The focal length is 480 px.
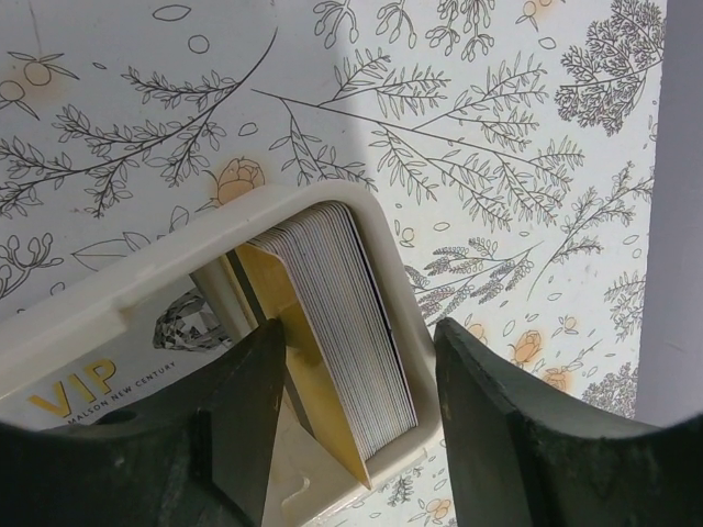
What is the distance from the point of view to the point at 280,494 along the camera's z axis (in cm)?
15.5

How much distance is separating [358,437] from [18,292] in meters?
0.12

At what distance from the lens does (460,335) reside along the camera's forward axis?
12.0 cm

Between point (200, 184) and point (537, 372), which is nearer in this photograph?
point (200, 184)

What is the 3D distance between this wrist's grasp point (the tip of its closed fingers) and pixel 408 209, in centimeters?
7.0

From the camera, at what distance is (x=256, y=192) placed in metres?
0.16

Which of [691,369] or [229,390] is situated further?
[691,369]

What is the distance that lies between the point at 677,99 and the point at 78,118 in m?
0.27

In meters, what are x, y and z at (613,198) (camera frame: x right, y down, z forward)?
(0.136, -0.034, 0.242)

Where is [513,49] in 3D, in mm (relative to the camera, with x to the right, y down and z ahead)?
(67, -89, 196)

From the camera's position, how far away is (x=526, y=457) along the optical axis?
0.06 meters

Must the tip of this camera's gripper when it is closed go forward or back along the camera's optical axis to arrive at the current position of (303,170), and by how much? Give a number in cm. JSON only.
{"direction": "forward", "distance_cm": 3.1}

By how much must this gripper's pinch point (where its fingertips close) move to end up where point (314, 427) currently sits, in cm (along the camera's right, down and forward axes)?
(-1.4, 3.4, 0.6)

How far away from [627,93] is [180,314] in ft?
0.74

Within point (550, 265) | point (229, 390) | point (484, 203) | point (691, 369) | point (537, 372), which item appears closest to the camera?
point (229, 390)

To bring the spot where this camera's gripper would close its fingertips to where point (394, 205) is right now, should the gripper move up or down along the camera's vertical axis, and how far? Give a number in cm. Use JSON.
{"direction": "up", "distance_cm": 4.4}

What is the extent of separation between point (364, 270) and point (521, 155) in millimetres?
118

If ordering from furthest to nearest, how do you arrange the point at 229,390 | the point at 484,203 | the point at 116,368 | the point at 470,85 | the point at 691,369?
the point at 691,369 → the point at 484,203 → the point at 470,85 → the point at 116,368 → the point at 229,390

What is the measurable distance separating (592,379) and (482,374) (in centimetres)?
22.9

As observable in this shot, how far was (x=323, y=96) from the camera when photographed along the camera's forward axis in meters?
0.17

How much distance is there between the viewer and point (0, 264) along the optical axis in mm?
153

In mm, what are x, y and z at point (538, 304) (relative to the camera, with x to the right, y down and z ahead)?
(98, 22, 246)

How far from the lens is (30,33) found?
138 mm

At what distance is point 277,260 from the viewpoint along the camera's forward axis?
124 millimetres

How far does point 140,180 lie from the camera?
160 mm

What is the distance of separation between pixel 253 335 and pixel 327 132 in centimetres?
8.9

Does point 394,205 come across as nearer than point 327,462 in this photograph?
No
